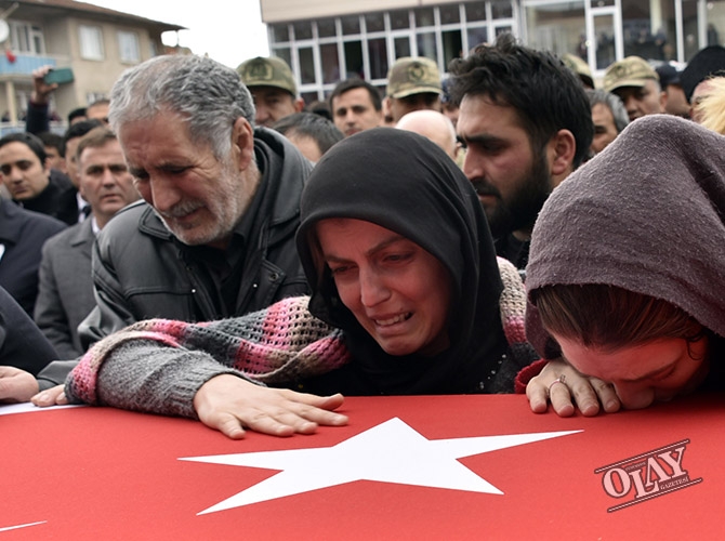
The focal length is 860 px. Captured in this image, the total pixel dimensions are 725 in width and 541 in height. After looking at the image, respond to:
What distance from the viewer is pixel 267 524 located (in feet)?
3.75

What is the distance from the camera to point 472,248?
1934mm

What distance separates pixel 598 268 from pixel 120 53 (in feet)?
126

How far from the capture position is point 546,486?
117cm

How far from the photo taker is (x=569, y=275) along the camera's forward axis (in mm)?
1247

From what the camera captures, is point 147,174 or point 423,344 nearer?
point 423,344

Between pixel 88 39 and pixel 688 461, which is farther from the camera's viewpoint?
pixel 88 39

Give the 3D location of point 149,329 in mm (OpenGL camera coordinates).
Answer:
(-523, -145, -2117)

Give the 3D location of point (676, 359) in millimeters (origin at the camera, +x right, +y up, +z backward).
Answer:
(493, -140, -1352)

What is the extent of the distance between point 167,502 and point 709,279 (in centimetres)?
85

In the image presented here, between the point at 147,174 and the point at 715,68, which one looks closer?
the point at 147,174

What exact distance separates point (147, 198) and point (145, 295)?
0.32 meters

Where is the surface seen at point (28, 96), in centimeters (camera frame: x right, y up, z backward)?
(-1342, 698, -3462)

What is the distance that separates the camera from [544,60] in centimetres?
305

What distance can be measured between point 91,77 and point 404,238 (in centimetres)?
3607

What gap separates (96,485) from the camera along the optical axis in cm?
139

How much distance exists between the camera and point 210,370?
1.85 metres

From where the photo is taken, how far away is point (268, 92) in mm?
5465

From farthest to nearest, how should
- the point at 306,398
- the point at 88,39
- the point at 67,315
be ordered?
the point at 88,39 → the point at 67,315 → the point at 306,398

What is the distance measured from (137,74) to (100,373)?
3.83 feet

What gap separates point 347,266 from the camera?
1.97m

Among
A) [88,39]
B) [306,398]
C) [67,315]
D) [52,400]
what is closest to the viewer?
[306,398]

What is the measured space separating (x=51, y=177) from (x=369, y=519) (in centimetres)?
679
